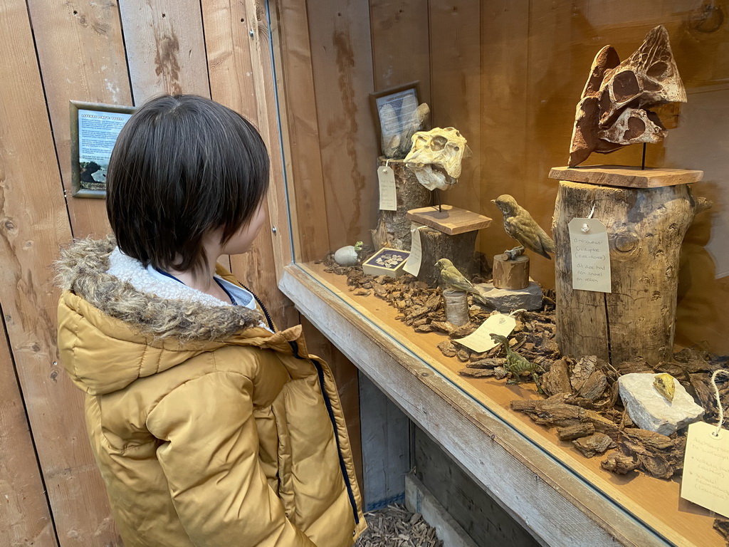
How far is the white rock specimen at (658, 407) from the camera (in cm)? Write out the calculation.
Edge pixels: (625, 408), (703, 408)
Actual size ≈ 12.4 cm
Size in the image = 703 - 625 = 78 px
Focal length ≈ 520 px
Distance from the camera = focal length × actual size / size in the image = 520 × 12.4 / 78 = 82.7 cm
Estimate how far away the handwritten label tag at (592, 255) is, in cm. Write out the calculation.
Edge pixels: (587, 217), (592, 291)
Actual size ≈ 14.4 cm
Size in the image = √((592 - 587)² + (291 - 217)²) = 74 px
Distance from the camera = focal length × actual size / size in the image = 520 × 14.4 / 74 = 101.2 cm
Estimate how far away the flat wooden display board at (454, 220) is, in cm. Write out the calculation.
Edge pixels: (411, 209), (482, 229)
Actual size ≈ 21.3 cm
Size in the image = √((482 - 411)² + (229 - 209)²) = 74 px
Distance from the camera = focal length × actual size / size in the image = 520 × 21.3 / 74 = 149.7 cm
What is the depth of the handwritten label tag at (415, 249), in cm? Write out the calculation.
Edge pixels: (420, 225), (410, 274)
Actual size ≈ 15.5 cm
Size in the image = √((420 - 410)² + (274 - 225)²) = 50 px
Distance from the camera = focal length × actual size / size in the image = 520 × 15.5 / 50 = 161.2 cm
